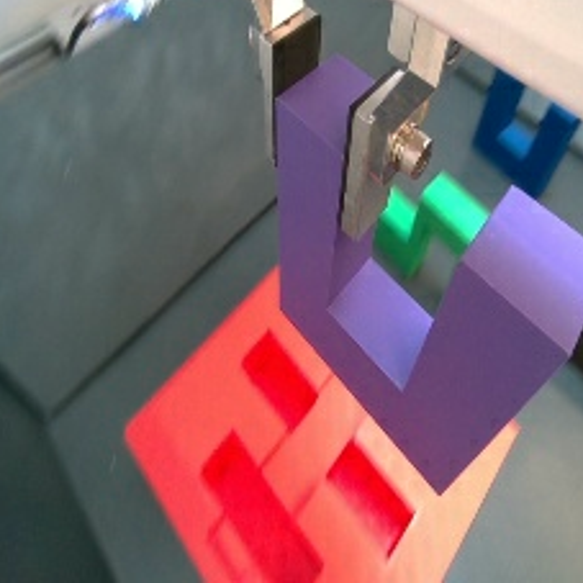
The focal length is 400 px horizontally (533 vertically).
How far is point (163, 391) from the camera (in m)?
0.341
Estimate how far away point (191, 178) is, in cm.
44.4
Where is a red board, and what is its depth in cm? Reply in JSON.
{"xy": [263, 466], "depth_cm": 32.1}
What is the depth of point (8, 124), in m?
0.358
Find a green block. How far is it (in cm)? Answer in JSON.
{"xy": [445, 211], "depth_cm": 36.9}
